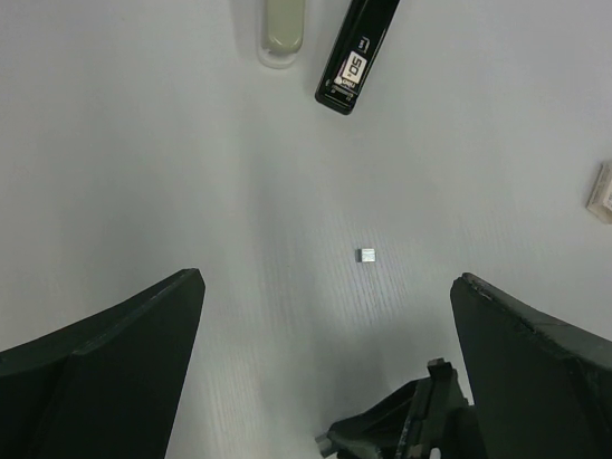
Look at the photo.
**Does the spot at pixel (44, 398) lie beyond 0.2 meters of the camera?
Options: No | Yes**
No

